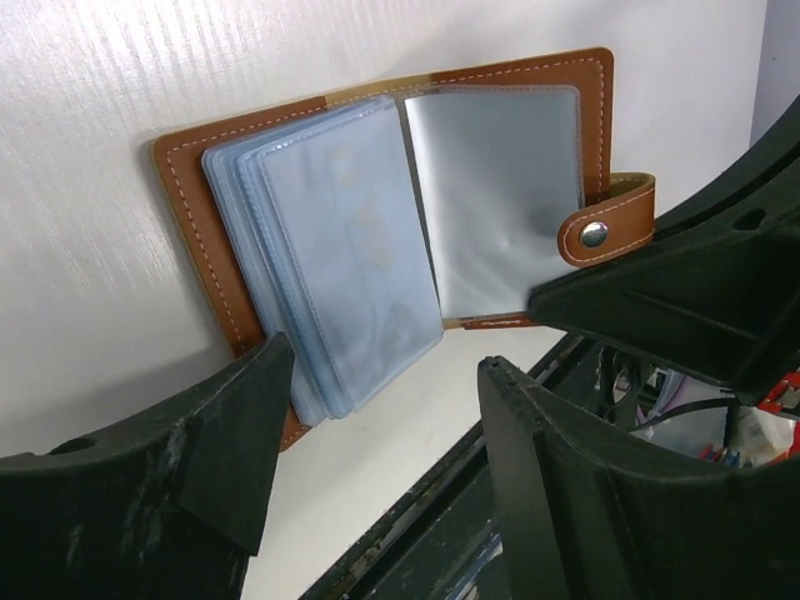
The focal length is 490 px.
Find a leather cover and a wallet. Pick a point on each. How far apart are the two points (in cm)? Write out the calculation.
Leather cover: pixel (588, 69), depth ~ 14.8 cm
Wallet: pixel (363, 221), depth ~ 15.8 cm
Offset in the image plane ~ 8.3 cm
Depth offset = 15.8 - 14.8 = 1.0 cm
Total distance = sqrt(offset in the image plane**2 + depth offset**2) = sqrt(8.3**2 + 1.0**2) = 8.4 cm
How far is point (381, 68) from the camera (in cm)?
17.0
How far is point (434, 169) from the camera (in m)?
0.172
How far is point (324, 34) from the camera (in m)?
0.151
